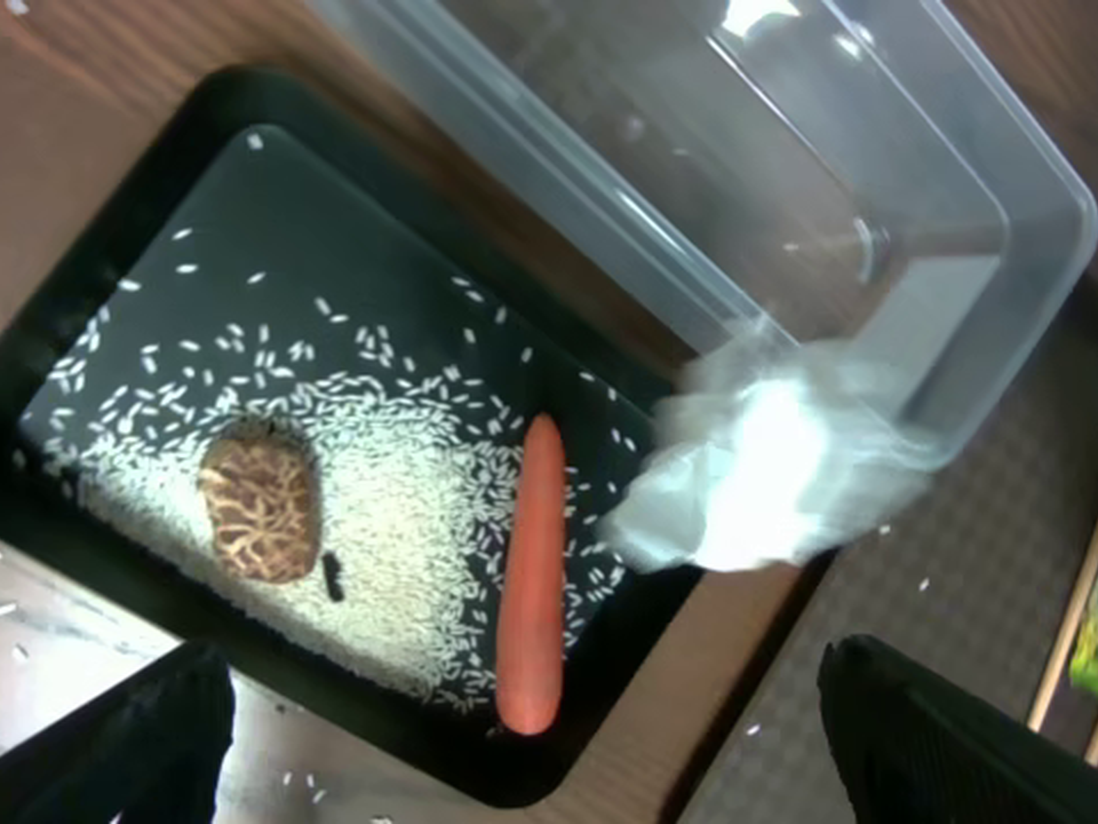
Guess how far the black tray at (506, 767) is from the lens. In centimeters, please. Approx. 33.3 centimeters
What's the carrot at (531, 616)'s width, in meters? Approx. 0.024 meters
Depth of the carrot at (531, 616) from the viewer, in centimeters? Approx. 32.0 centimeters
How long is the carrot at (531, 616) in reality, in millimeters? Approx. 136 millimeters
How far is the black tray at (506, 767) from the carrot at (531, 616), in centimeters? Approx. 7.4 centimeters
